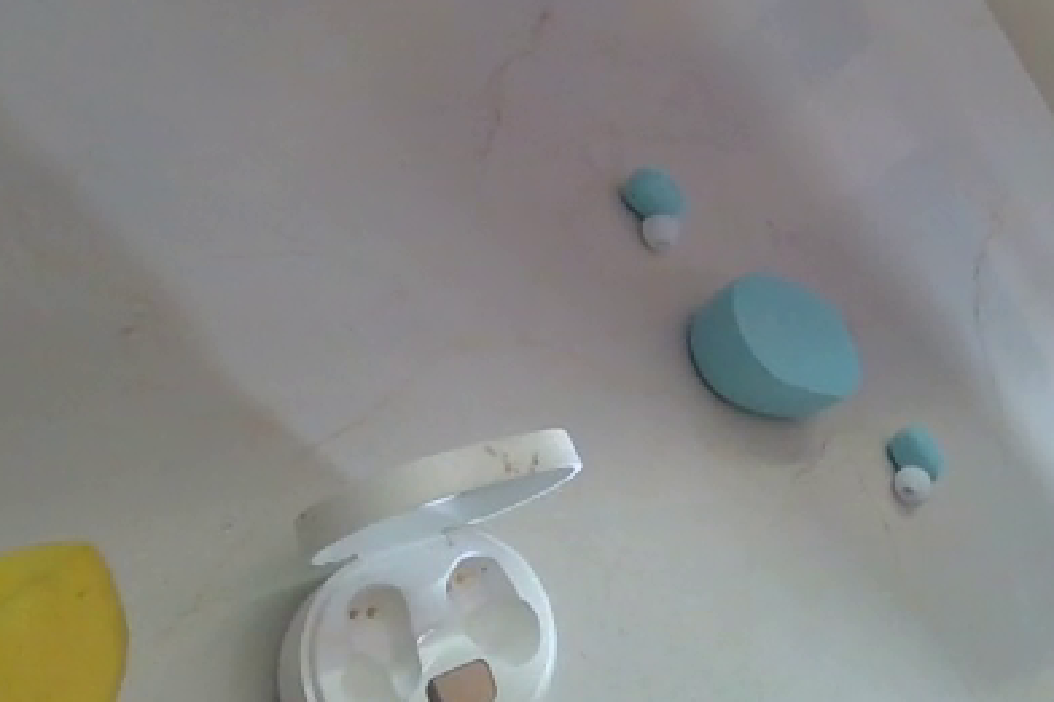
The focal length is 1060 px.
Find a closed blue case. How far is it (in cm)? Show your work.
Position in the image: (773, 345)
Opposite edges: (736, 280), (805, 417)
Apparent size = sqrt((805 - 736)**2 + (417 - 280)**2) = 153 px
True size ~ 4.9 cm
Distance = focal length * true size / apparent size = 1060 * 4.9 / 153 = 33.9 cm
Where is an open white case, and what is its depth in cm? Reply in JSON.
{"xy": [426, 638], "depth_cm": 20.4}
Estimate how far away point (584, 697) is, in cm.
24.3
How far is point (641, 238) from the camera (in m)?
0.35
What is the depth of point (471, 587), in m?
0.22
